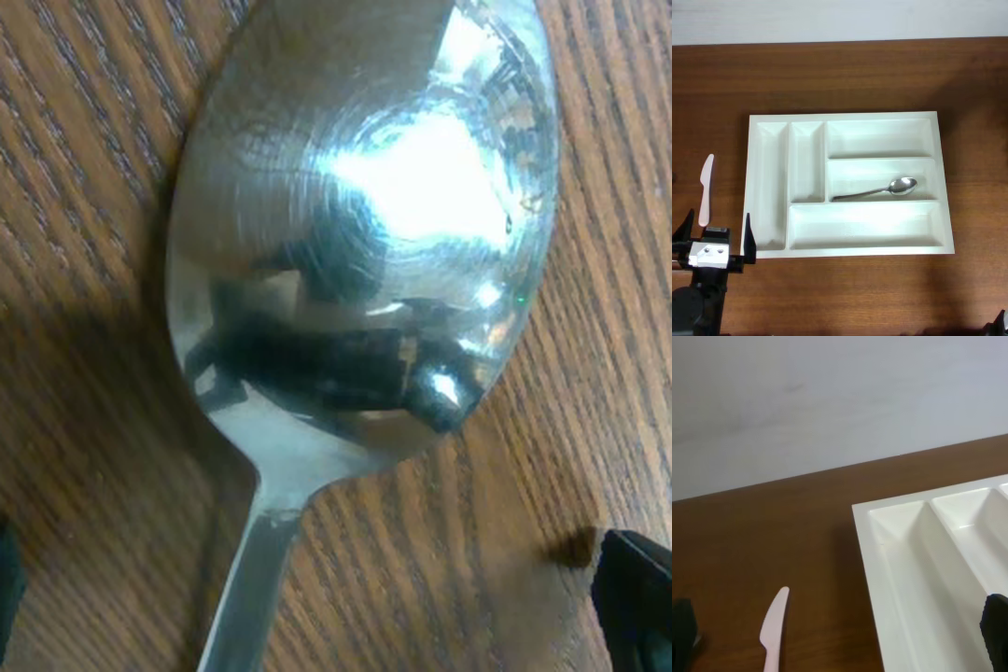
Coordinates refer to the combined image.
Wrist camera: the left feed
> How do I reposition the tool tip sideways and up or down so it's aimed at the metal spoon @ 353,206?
Slide 0.6cm to the right and 5.5cm up.
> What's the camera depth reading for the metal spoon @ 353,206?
The metal spoon @ 353,206 sits about 7.1cm away.
